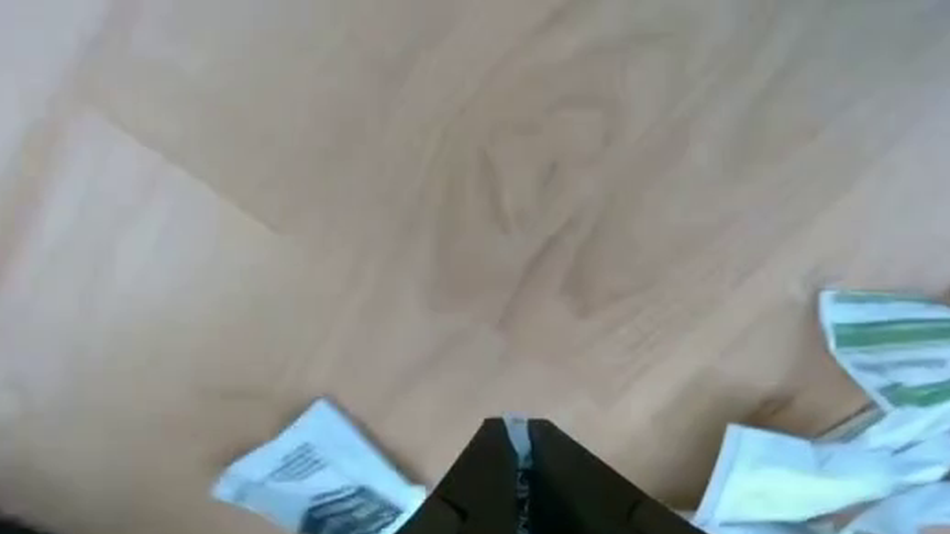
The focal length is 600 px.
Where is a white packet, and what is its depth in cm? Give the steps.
Pixel: (314, 478)
Edge pixels: (284, 530), (366, 440)
Apparent size = sqrt((366 - 284)^2 + (530 - 440)^2) = 122 px
Physical size: about 3.5 cm
Depth = focal length * physical size / apparent size = 600 * 3.5 / 122 = 17.2 cm
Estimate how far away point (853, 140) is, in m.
0.13
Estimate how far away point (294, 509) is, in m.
0.16
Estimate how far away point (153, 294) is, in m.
0.14
